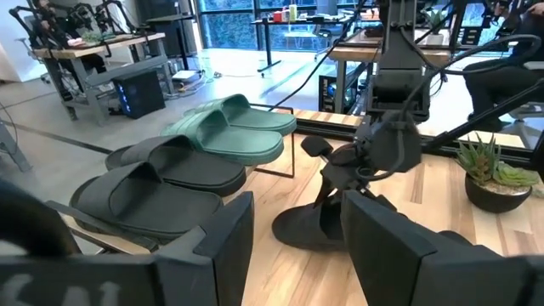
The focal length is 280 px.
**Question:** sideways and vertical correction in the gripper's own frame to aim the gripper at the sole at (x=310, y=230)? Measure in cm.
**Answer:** right 5.2 centimeters, down 22.9 centimeters

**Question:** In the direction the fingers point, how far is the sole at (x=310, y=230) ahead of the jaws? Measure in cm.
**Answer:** 30.6 centimeters

